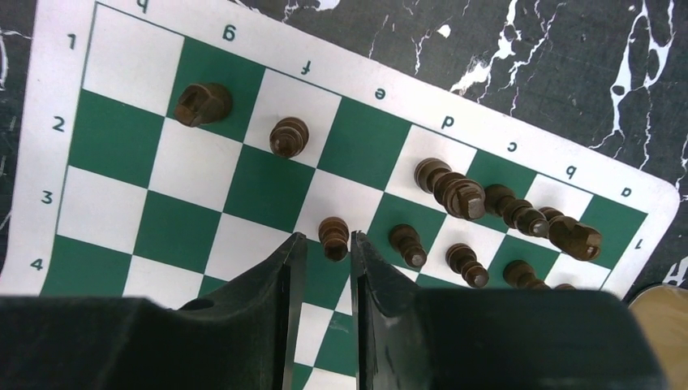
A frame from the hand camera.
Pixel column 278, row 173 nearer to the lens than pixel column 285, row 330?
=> no
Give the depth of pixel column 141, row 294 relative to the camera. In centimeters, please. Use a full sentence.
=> From the viewpoint of this photo, pixel column 141, row 294 is 18.6 cm away.
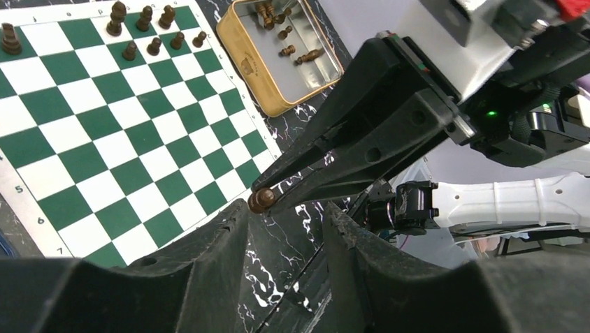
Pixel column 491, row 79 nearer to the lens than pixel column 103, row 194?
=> yes
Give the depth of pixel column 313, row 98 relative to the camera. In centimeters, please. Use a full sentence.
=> From the viewpoint of this photo, pixel column 313, row 98 is 59.9 cm away.
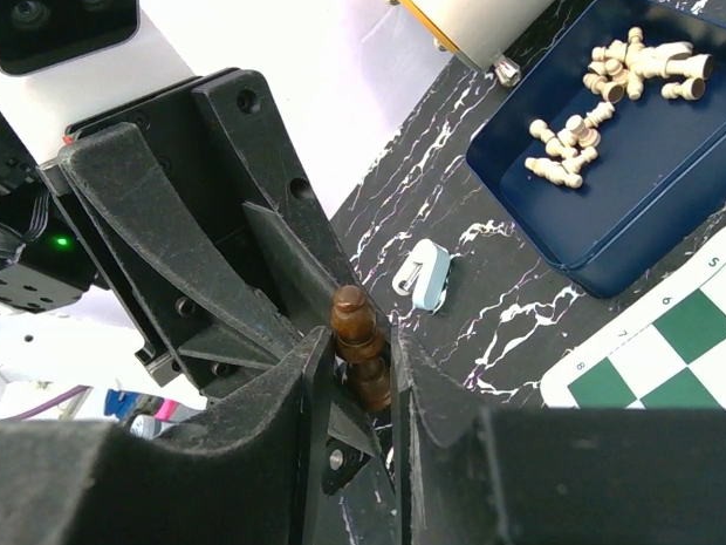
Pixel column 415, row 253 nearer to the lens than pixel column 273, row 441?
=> no
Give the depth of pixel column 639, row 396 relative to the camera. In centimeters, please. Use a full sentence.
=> From the viewpoint of this photo, pixel column 639, row 396 is 32.2 cm away.
